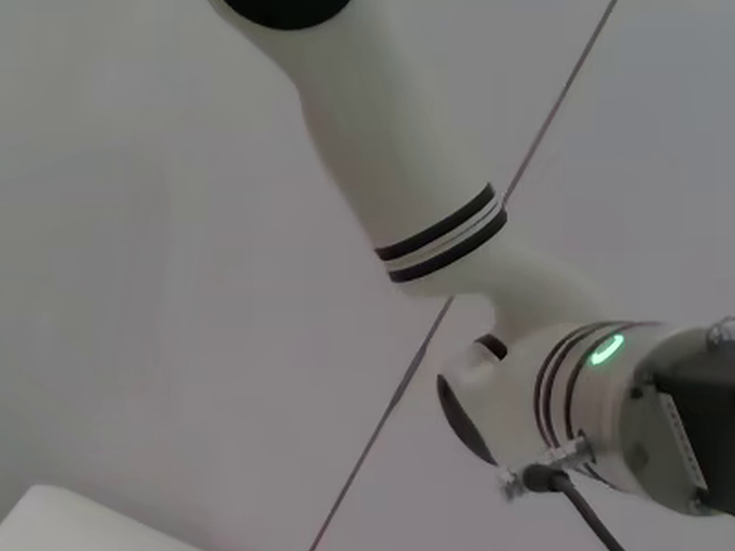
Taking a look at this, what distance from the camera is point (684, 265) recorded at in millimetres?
709

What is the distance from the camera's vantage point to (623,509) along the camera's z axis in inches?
28.52

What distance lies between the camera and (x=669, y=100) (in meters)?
0.694

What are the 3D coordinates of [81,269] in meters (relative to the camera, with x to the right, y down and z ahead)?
(-0.169, -0.003, 0.682)

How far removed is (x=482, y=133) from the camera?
2.260 ft

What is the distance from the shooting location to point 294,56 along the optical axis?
38.0 cm

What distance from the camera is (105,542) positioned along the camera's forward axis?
2.077 feet

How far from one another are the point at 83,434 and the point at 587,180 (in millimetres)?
347

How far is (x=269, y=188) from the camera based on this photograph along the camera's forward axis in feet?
2.246

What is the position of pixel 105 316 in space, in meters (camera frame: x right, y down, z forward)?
(-0.156, 0.025, 0.685)

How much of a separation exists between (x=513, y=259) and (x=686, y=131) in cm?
31.4

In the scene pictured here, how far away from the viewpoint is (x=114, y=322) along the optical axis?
68.6cm

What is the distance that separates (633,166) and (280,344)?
0.248 m

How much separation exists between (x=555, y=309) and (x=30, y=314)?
14.45 inches

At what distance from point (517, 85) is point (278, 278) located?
18.9 centimetres

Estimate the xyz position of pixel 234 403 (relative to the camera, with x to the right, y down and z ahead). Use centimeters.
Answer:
(-8.2, 7.9, 69.6)

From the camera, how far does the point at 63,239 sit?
2.229 feet

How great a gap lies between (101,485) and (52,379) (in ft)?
0.235
